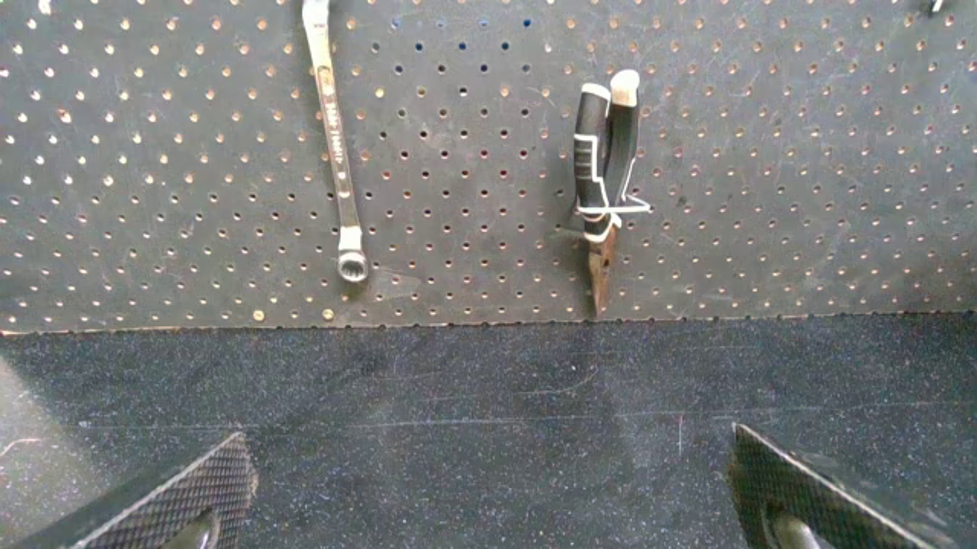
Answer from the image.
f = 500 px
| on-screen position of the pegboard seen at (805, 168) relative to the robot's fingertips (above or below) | Above. |
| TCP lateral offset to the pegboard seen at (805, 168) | 20.6cm right. |
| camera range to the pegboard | 33.5cm. |
